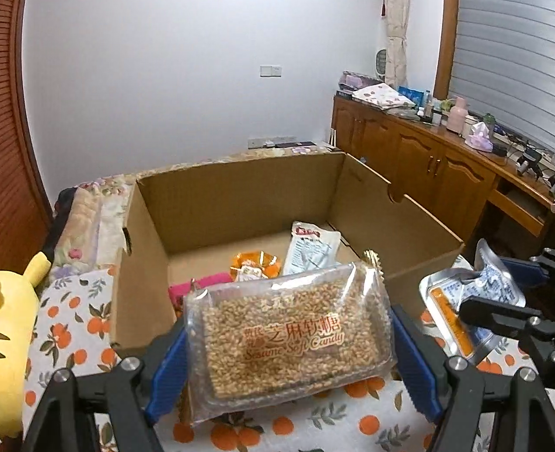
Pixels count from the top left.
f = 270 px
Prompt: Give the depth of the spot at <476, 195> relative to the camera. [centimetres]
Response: Around 110.0 cm

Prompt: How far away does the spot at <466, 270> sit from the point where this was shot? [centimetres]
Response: Around 14.3 cm

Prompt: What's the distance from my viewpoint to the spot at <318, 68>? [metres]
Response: Around 1.937 m

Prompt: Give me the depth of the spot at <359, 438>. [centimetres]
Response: Around 18.0 cm

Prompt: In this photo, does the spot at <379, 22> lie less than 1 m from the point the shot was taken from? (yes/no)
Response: No

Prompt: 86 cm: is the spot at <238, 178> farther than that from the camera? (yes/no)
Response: No

